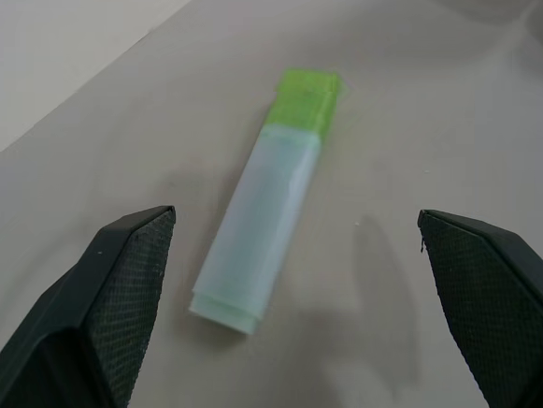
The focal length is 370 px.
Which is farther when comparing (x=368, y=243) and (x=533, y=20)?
(x=533, y=20)

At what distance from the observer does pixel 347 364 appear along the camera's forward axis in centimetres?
11.2

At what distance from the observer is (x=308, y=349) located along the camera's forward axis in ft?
0.381

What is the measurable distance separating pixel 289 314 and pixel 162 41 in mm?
186

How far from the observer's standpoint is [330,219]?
0.460 ft

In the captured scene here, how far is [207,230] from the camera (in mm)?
145

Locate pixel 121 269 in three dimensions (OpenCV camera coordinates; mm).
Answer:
(-28, 12, 68)

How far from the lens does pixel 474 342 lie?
0.076m

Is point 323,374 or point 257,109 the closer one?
point 323,374

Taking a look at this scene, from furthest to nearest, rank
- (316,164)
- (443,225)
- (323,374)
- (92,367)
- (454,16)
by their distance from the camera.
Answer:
(454,16) → (316,164) → (323,374) → (443,225) → (92,367)

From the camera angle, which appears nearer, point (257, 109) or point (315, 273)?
point (315, 273)

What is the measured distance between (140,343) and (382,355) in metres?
0.073

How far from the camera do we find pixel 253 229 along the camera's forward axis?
13.5 cm

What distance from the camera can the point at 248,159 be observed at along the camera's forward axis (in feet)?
0.529

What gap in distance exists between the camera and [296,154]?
0.483ft

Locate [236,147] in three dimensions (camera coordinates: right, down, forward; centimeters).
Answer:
(-1.6, -2.6, 16.6)

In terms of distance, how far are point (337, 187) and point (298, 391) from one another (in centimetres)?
7.5

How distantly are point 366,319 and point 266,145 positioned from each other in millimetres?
77

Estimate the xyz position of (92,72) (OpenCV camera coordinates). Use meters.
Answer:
(-0.110, -0.081, 0.222)

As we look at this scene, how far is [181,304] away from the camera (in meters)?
0.131

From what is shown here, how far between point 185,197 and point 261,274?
5.0 centimetres

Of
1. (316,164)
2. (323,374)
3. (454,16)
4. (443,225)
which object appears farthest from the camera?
(454,16)

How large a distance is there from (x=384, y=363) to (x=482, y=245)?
0.055 metres
